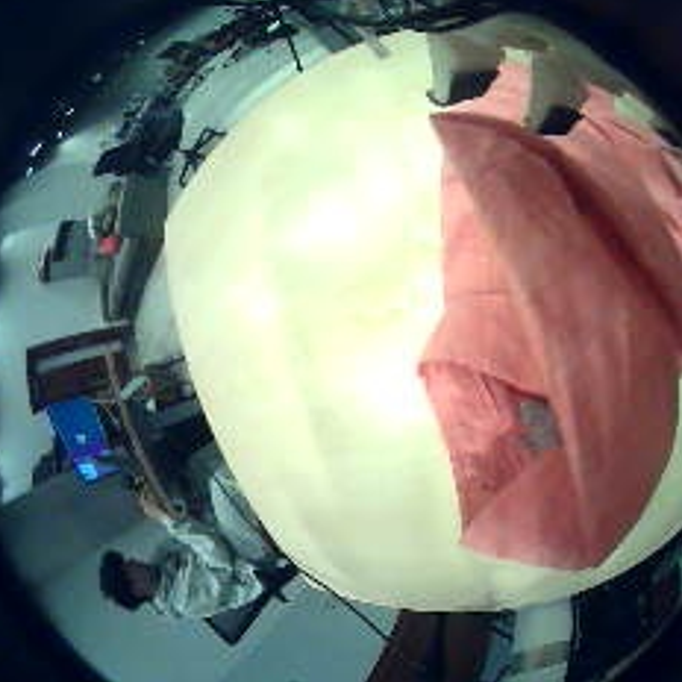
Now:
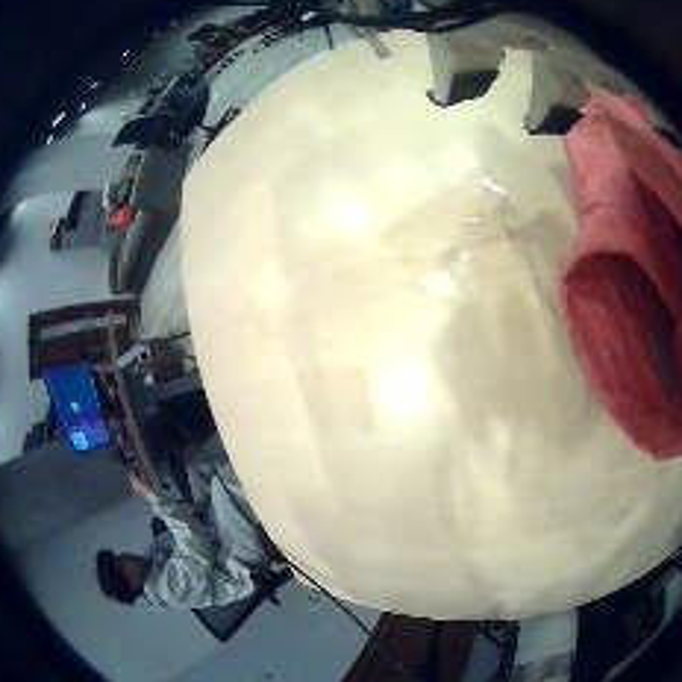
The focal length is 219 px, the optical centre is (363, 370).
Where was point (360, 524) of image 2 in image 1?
[353, 526]
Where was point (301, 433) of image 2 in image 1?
[294, 452]
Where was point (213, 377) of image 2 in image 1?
[214, 407]
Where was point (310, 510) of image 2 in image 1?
[310, 516]
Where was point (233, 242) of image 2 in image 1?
[218, 289]
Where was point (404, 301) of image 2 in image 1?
[361, 341]
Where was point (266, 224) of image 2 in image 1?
[243, 275]
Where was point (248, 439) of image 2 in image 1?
[251, 459]
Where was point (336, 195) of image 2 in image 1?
[298, 249]
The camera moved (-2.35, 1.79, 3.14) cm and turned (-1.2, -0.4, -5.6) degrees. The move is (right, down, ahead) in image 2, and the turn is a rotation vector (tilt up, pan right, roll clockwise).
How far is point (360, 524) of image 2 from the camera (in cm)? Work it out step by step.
Match in image 1: (353, 526)
Lens distortion: too large to triangulate
Depth: about 18.9 cm
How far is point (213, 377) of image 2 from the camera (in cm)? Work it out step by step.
Match in image 1: (214, 407)
Lens distortion: too large to triangulate
Depth: about 24.9 cm
